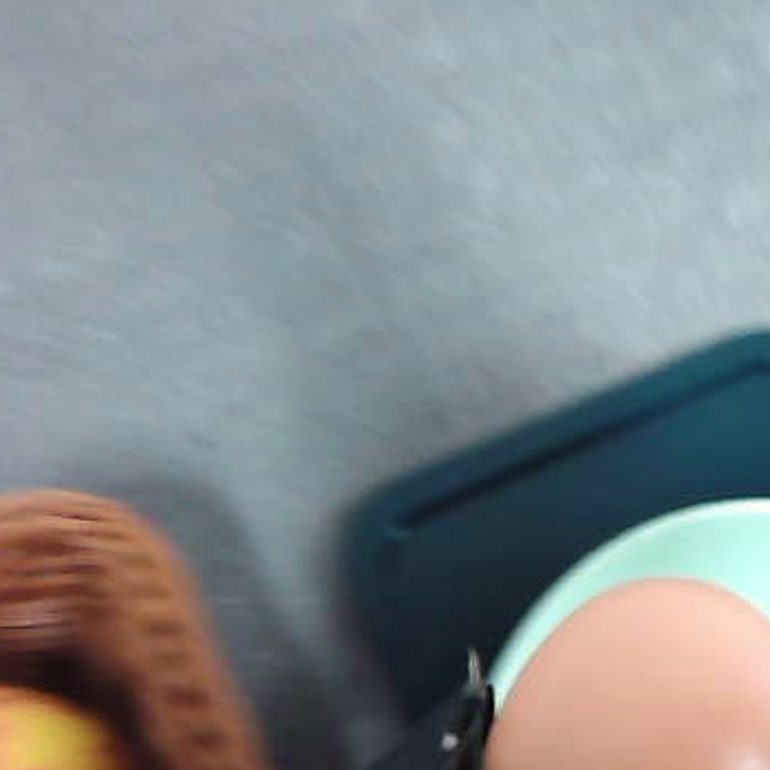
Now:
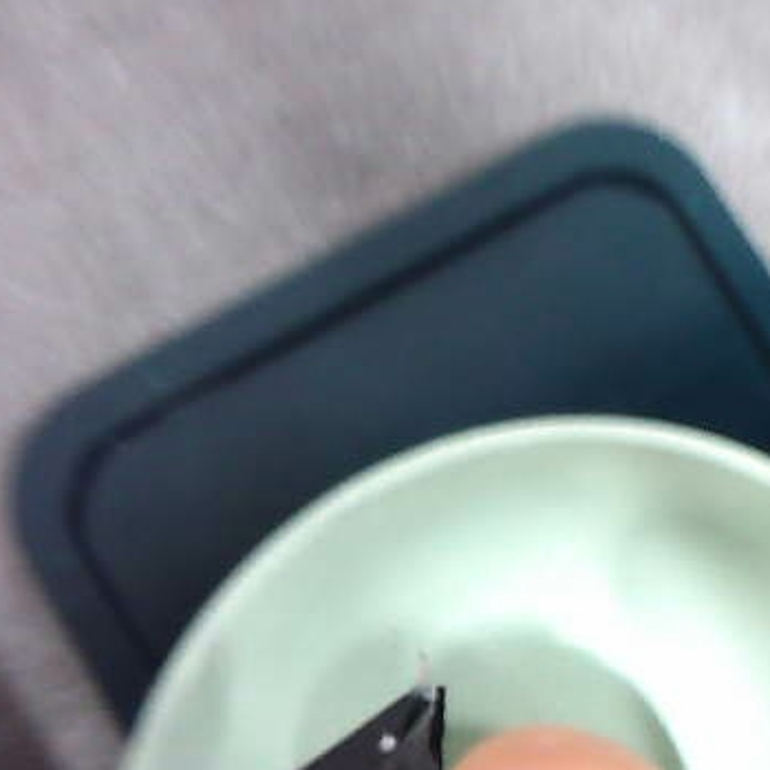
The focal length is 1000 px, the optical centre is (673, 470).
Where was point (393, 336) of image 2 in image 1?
[616, 462]
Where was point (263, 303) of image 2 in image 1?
[530, 432]
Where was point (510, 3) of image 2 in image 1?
[703, 254]
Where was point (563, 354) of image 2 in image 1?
[735, 482]
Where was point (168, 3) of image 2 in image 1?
[473, 239]
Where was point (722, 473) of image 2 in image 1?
out of view
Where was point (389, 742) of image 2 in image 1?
on the gripper
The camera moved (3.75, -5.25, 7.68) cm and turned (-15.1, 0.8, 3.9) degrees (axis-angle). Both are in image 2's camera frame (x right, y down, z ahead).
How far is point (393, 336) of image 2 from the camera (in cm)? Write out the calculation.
In image 1: (616, 462)
Lens distortion: small
Without the rotation = (616, 462) rotated by (15.1, -0.8, -3.9) degrees = (590, 196)
Disparity in x = 590 - 393 = 197 px
Pixels from centre = 590 - 673 = -83 px
Depth = (focal length * move right - pixels from centre * move ahead) / disparity = (1000 * 3.75 - (-83) * 7.68) / 197 = (3750 - (-637.44)) / 197 = 4387.44 / 197 = 22.3 cm
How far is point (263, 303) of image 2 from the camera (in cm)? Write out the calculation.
In image 1: (530, 432)
Lens distortion: small
Without the rotation = (530, 432) rotated by (15.1, -0.8, -3.9) degrees = (497, 170)
Disparity in x = 497 - 263 = 234 px
Pixels from centre = 497 - 673 = -176 px
Depth = (focal length * move right - pixels from centre * move ahead) / disparity = (1000 * 3.75 - (-176) * 7.68) / 234 = (3750 - (-1351.68)) / 234 = 5101.68 / 234 = 21.8 cm
